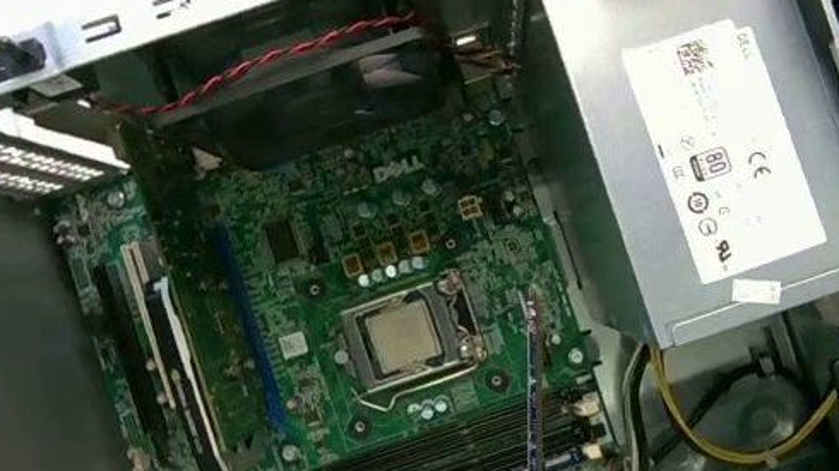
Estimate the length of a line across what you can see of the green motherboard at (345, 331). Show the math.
Real size ≈ 24.1 cm
Edge pixels: (112, 395), (560, 274)
Size in the image = √((560 − 112)² + (395 − 274)²) = 464 px
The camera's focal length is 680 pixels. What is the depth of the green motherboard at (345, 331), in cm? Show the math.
Depth = focal length × real size / size in the image = 680 × 24.1 / 464 = 35.3 cm
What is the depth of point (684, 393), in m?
0.363
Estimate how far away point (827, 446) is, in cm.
35.3
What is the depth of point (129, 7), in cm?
19.9
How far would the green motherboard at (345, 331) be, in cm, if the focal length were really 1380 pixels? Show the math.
Depth = focal length × real size / size in the image = 1380 × 24.1 / 464 = 71.7 cm
